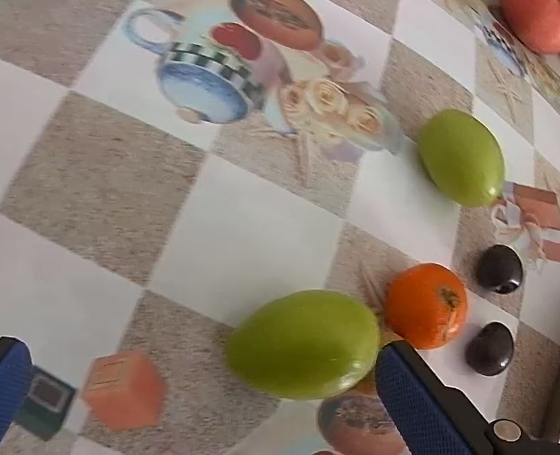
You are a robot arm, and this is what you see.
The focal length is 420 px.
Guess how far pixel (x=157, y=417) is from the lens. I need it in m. 0.136 metres.
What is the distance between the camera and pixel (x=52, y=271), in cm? 13.4 centimetres.
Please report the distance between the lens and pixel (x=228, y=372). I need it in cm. 15.0 centimetres.
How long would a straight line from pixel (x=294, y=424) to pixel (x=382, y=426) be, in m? 0.044 metres.
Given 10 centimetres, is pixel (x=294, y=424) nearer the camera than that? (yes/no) No.
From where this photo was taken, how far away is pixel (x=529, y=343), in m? 0.214 metres.
